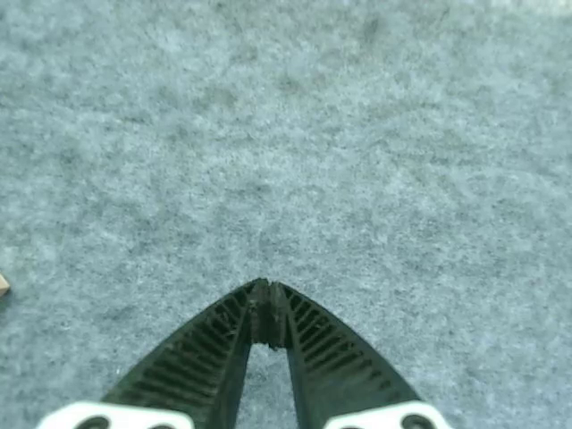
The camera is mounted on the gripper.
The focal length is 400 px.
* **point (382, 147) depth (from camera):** 0.155 m
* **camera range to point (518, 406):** 0.146 m
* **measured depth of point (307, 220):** 0.150 m
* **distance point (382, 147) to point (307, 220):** 0.040 m
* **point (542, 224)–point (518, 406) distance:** 0.067 m
